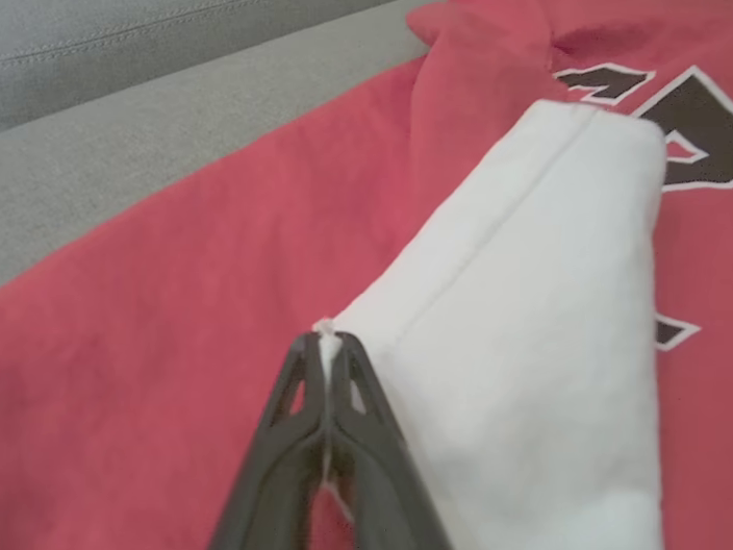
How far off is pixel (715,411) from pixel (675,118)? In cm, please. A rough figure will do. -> Between pixel (675,118) and pixel (715,411), the distance is 11 centimeters.
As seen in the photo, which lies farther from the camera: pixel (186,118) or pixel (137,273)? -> Of pixel (186,118) and pixel (137,273), the more distant from the viewpoint is pixel (186,118).
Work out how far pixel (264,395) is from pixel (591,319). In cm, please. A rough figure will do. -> distance from pixel (264,395) to pixel (591,319) is roughly 7 centimeters
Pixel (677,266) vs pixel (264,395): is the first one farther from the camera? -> yes
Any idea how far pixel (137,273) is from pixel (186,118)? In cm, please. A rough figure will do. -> In the real scene, pixel (137,273) and pixel (186,118) are separated by 12 centimeters, point to point.
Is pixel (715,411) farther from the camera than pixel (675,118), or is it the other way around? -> Between pixel (715,411) and pixel (675,118), the greater distance from the camera belongs to pixel (675,118).
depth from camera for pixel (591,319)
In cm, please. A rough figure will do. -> The distance between the lens and pixel (591,319) is 11 centimeters.
